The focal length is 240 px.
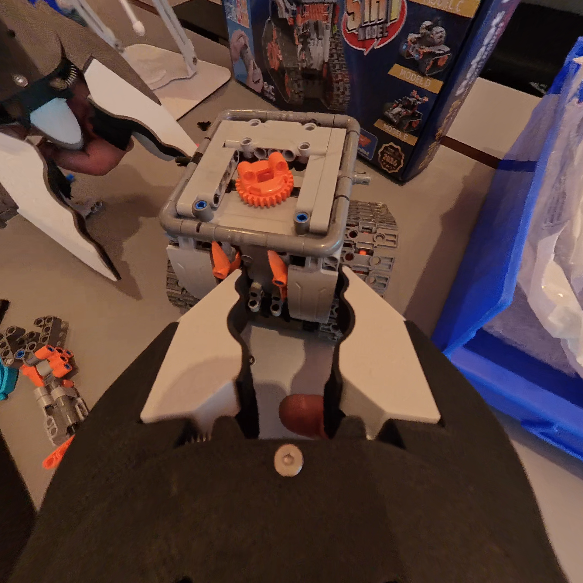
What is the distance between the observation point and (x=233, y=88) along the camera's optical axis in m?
0.372

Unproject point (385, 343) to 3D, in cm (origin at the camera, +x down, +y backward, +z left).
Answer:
(1.7, -8.2, -3.2)

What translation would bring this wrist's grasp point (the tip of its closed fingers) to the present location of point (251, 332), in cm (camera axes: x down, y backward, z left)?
(5.0, -5.4, 3.4)

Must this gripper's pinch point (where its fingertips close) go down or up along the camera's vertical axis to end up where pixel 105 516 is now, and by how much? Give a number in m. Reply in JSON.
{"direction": "down", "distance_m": 0.054}

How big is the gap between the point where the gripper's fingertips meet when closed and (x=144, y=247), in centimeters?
18.0

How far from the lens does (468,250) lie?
0.725 feet

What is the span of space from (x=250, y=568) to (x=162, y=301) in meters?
0.216

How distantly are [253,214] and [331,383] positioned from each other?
82mm

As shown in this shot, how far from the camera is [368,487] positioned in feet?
0.150

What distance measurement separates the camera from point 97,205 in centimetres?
27.0

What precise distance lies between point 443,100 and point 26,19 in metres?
0.282

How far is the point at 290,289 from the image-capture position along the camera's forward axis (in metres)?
0.124

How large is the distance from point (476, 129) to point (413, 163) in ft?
0.501

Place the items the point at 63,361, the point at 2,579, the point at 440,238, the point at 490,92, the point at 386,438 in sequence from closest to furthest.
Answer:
the point at 386,438
the point at 2,579
the point at 63,361
the point at 440,238
the point at 490,92

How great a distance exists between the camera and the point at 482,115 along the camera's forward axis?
1.073ft

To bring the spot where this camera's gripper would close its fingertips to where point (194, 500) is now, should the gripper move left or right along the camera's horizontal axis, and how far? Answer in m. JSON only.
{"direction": "left", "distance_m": 0.018}

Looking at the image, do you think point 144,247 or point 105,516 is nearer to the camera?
point 105,516

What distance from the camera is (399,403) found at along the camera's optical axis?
0.211 ft

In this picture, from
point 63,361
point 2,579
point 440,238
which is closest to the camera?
point 2,579

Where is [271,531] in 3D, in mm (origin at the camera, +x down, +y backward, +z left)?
(40, -41, 3)

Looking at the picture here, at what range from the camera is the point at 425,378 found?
71mm

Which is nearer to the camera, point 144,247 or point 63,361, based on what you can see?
point 63,361

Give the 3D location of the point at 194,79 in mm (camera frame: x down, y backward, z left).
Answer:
(-328, -379, 150)

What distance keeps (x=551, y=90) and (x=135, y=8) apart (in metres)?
0.762

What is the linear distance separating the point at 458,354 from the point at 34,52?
11.89 inches

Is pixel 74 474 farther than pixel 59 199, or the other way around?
pixel 59 199

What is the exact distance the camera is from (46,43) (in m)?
0.143
